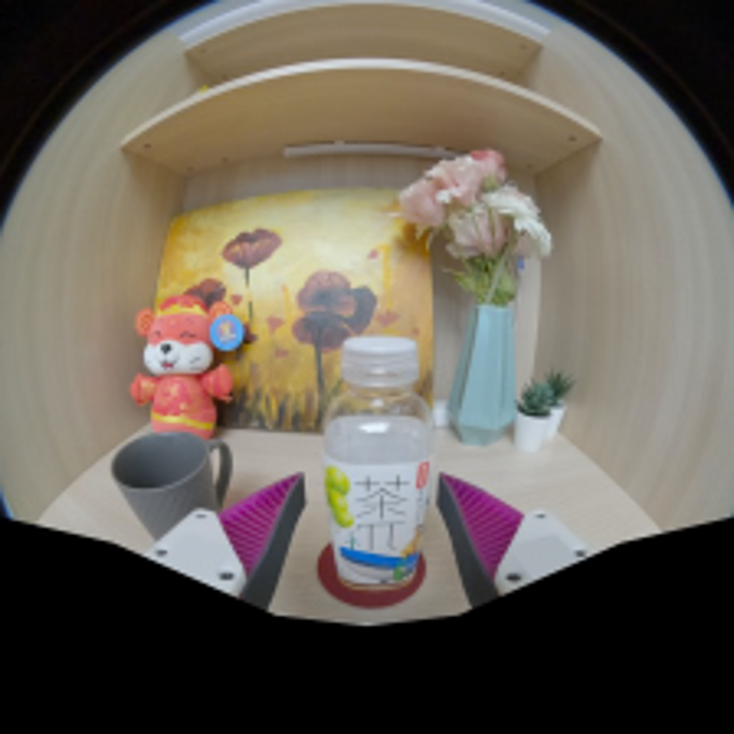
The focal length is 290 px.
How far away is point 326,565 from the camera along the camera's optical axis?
0.630 feet

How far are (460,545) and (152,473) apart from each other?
237mm

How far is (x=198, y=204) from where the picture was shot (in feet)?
1.464

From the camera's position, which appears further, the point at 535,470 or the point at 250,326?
the point at 250,326

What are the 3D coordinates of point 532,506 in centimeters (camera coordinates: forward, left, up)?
(25.1, -18.3, -15.6)

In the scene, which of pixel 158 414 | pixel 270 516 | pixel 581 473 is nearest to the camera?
pixel 270 516

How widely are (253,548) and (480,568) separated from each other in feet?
0.264

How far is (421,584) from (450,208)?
0.403 m

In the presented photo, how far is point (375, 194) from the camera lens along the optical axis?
411 mm

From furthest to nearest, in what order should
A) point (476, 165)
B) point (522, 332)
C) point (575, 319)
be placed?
point (522, 332), point (575, 319), point (476, 165)

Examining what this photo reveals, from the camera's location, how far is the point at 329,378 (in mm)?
419

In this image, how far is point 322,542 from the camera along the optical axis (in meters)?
0.221

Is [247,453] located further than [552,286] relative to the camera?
No

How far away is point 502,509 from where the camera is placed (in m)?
0.105

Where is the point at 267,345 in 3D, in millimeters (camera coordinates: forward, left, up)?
(417, 153, 31)

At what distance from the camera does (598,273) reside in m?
0.302

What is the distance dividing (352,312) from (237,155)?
0.402 m

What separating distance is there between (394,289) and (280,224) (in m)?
0.220

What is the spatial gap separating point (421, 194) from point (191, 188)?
1.628ft

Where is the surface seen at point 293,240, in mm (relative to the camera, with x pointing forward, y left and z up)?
(415, 119, 199)

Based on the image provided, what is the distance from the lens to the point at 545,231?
10.47 inches

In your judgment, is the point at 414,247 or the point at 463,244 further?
the point at 414,247

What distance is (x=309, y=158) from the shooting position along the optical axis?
16.94 inches
